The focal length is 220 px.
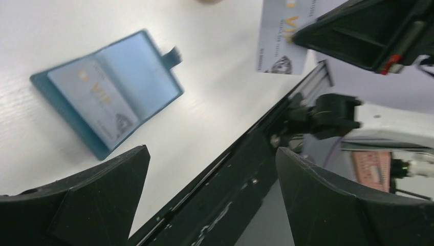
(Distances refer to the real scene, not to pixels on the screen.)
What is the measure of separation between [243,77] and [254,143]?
0.132 meters

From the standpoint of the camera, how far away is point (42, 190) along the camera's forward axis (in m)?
0.076

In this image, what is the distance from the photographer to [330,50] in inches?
8.69

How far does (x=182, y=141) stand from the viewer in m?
0.339

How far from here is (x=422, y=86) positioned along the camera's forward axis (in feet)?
1.907

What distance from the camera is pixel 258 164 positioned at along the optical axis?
455mm

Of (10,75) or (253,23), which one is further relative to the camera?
(253,23)

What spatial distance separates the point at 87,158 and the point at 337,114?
0.412m

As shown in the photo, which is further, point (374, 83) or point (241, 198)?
point (374, 83)

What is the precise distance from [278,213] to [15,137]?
46.4 centimetres

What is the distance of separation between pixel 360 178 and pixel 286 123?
1.966 ft

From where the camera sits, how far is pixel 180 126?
13.34 inches

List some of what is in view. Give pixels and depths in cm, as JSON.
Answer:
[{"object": "desk", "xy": [214, 87], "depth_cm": 39.1}]

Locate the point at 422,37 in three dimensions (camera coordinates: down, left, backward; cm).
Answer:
(-7.4, -17.0, -18.5)

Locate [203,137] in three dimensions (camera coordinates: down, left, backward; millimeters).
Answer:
(20, 28, -368)

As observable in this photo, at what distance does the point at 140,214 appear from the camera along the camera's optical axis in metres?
0.291

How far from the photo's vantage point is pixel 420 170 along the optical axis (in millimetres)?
1189

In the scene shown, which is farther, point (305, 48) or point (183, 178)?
point (183, 178)
